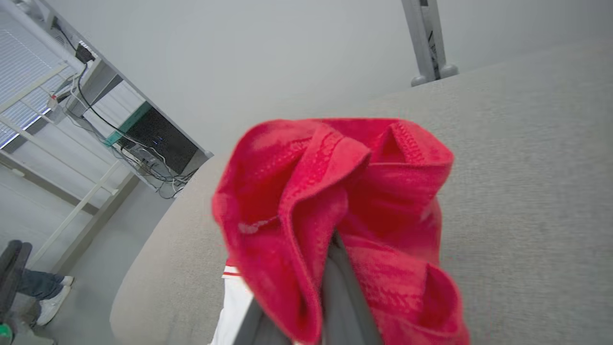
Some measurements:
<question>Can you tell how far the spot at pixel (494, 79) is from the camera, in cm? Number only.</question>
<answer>31.5</answer>
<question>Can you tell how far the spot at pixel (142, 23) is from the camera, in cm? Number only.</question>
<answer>69.8</answer>
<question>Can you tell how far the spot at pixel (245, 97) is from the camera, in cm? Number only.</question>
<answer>81.1</answer>
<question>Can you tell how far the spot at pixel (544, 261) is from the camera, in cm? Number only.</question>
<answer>15.9</answer>
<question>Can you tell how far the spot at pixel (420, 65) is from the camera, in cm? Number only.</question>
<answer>56.9</answer>
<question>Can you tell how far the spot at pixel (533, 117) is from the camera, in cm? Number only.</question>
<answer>23.8</answer>
